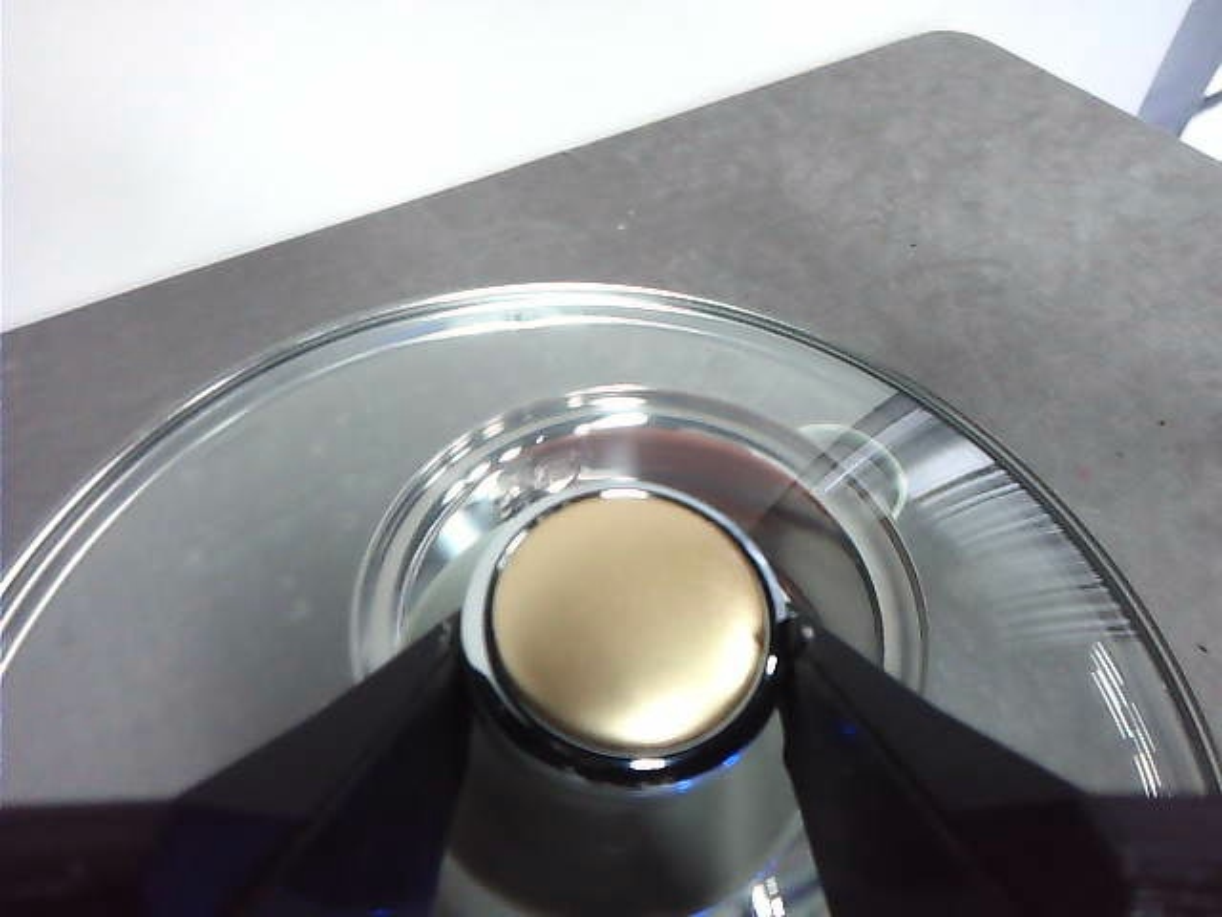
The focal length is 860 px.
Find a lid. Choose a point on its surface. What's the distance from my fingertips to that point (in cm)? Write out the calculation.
Where the fingertips would meet: at (624, 634), depth ≈ 13.3 cm
Lid: at (936, 549), depth ≈ 20.9 cm
Ahead = object depth − fingertip depth = 20.9 − 13.3 = 7.6 cm
Right of the fingertips ≈ 7.5 cm
Down from the fingertips ≈ -0.5 cm
Total distance = √(ahead² + right² + down²) = √(7.6² + 7.5² + (-0.5)²) = 10.7 cm
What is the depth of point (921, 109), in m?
0.939
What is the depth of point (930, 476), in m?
0.211
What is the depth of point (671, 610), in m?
0.110
